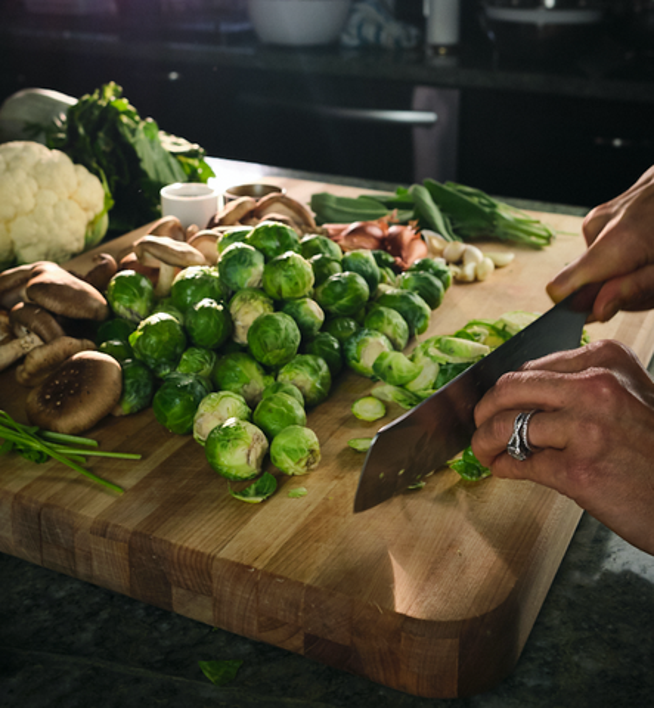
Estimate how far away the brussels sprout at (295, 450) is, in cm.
67.2
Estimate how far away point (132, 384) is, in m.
0.735
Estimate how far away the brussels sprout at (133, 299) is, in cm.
79.5
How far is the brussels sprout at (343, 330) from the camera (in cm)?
78.6
